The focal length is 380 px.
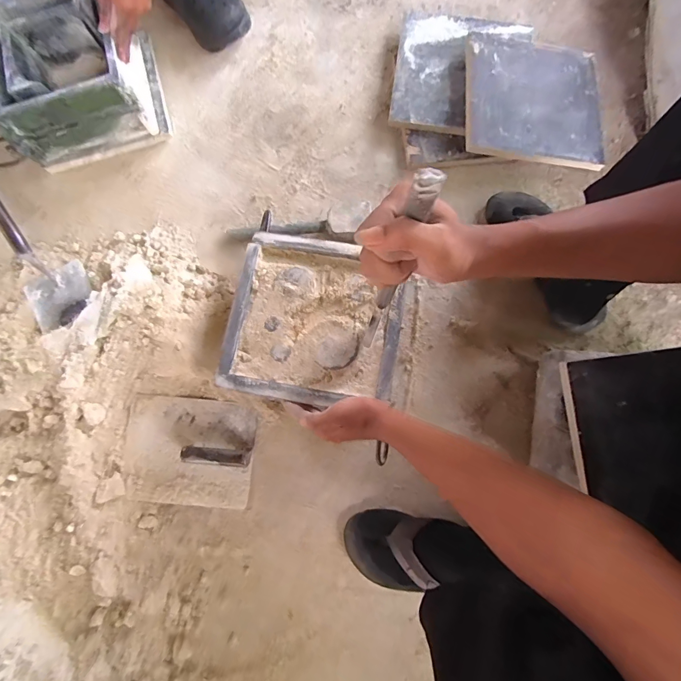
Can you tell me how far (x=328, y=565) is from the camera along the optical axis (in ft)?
1.95

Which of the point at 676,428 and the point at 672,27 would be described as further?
the point at 672,27

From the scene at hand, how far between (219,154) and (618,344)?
77.5cm

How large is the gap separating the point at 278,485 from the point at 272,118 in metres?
0.67

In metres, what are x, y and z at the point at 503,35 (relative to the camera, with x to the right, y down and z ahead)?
(0.299, -0.560, 0.705)

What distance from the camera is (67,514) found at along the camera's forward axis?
57.9 centimetres

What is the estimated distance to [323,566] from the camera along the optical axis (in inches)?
23.43

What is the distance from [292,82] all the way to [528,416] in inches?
29.35

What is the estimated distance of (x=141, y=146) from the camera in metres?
0.72

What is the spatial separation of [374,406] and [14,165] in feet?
2.61

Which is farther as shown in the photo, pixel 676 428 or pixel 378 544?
pixel 378 544

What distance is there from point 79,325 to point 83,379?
0.09 meters

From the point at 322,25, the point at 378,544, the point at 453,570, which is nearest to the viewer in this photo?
the point at 453,570

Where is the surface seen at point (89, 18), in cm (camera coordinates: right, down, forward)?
(-39.9, -51.2, 61.1)

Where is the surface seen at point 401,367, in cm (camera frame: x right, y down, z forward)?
(10.3, 4.6, 64.9)

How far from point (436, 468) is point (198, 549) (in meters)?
0.45

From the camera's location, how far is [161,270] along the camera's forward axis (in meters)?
0.67

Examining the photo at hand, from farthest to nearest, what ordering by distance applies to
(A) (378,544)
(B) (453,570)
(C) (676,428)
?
(A) (378,544), (B) (453,570), (C) (676,428)

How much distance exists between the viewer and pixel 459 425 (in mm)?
619

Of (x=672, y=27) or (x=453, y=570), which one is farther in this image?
(x=672, y=27)

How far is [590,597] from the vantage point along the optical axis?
0.23 meters

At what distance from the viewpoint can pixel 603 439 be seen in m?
0.45

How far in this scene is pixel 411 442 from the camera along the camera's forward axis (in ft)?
1.34
